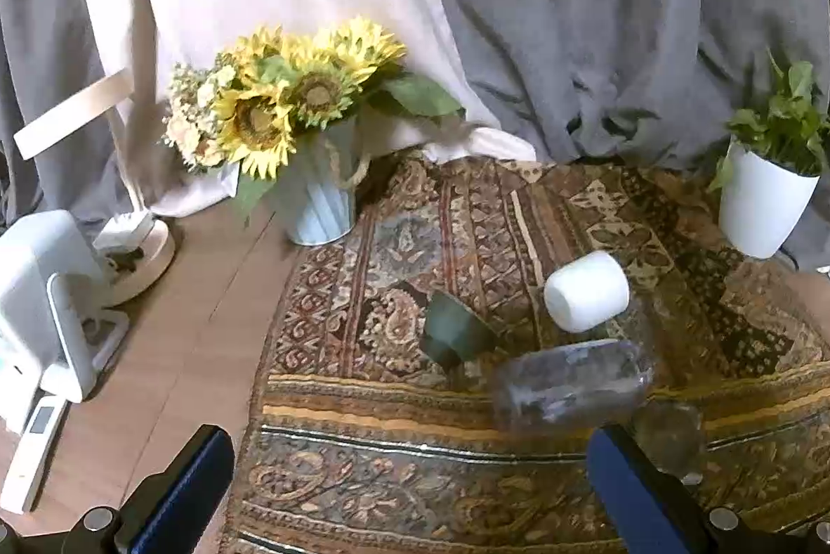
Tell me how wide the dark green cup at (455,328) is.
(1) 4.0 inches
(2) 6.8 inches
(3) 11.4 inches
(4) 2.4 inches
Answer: 4
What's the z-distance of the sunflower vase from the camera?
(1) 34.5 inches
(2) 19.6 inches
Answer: 2
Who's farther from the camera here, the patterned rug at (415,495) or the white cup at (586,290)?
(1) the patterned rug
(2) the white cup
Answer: 2
